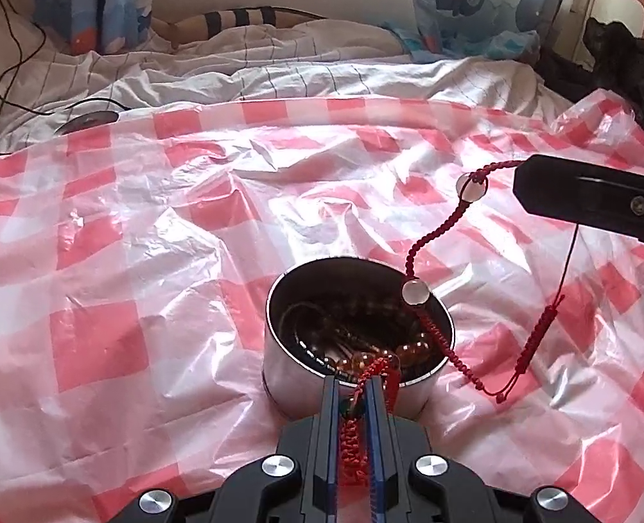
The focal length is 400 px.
- metal cup (x, y): (359, 334)
- pixel (517, 314) depth (centimetres): 26
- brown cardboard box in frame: Nope
- which farther pixel (527, 13) or pixel (358, 492): pixel (527, 13)
